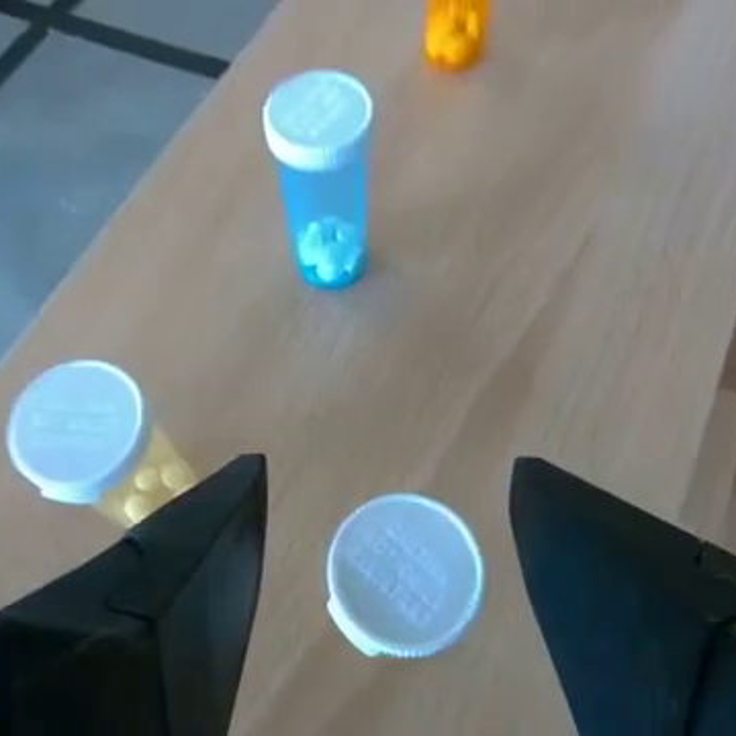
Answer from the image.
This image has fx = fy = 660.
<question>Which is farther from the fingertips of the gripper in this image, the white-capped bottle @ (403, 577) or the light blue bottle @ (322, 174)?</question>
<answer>the light blue bottle</answer>
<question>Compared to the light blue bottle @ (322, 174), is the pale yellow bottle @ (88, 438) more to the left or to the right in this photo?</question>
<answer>left</answer>
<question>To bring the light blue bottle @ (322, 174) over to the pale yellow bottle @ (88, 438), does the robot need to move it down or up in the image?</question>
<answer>down</answer>
